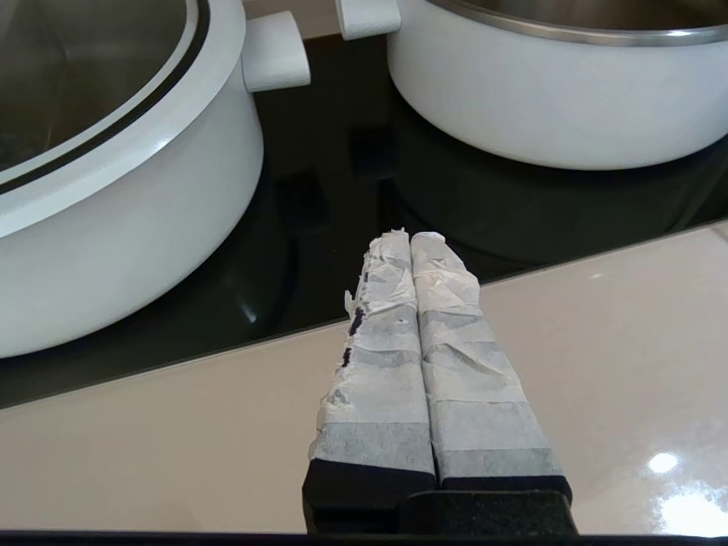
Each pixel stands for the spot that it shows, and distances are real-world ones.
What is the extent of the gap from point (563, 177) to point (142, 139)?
0.968ft

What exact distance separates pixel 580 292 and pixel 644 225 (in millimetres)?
82

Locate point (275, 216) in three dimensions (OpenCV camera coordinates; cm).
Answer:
(-6.5, -4.2, 36.6)

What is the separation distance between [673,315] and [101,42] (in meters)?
0.45

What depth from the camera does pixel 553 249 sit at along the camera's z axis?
0.34 m

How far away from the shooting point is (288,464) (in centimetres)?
25.9

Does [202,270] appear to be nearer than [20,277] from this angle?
No

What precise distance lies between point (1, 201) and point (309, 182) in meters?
0.21

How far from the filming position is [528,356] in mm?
290

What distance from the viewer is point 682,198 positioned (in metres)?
0.36

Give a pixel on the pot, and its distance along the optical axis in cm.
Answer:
[587,98], 32.3 cm

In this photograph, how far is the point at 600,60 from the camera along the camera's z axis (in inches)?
11.78

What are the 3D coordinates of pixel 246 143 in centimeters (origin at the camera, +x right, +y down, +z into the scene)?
(-8.0, -8.8, 33.9)

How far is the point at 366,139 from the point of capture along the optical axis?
416 mm

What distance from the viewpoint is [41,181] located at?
0.739ft

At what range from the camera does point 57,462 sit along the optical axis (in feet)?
0.87

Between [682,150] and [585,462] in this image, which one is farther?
[682,150]

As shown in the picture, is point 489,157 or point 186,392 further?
point 489,157
